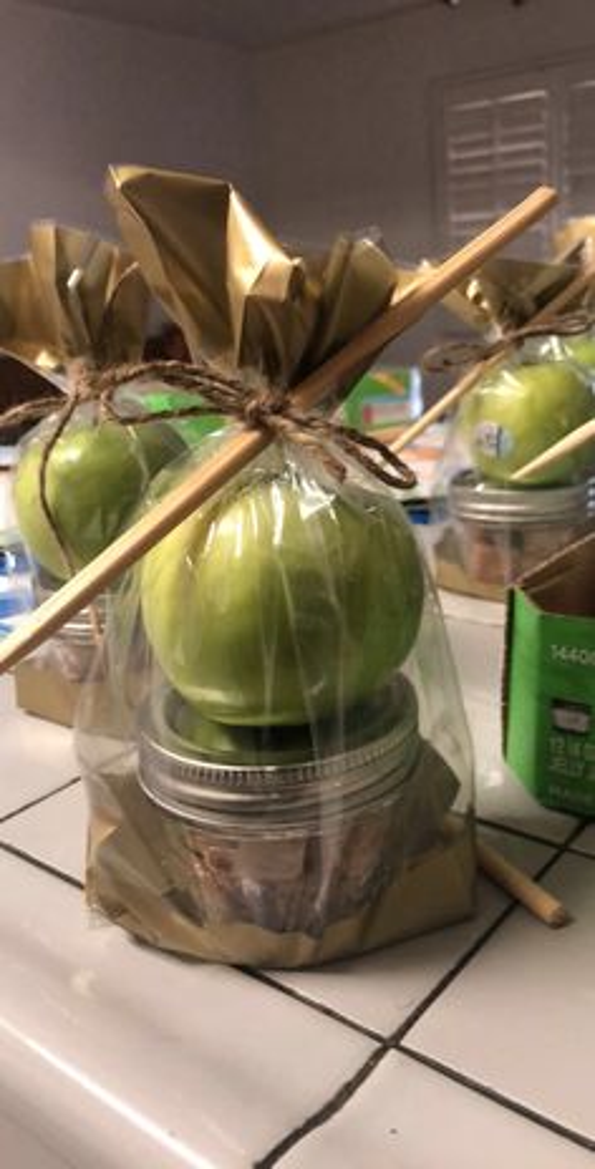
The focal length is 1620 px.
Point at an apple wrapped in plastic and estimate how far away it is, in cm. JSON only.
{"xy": [283, 600], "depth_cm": 44.4}
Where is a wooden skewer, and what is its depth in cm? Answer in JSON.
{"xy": [520, 888], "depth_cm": 49.4}
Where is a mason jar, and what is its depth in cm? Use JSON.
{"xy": [291, 812], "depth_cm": 45.6}
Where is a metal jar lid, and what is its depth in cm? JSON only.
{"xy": [291, 772], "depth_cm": 45.6}
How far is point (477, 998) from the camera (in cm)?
45.3
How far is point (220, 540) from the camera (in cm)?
45.2
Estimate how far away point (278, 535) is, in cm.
44.8
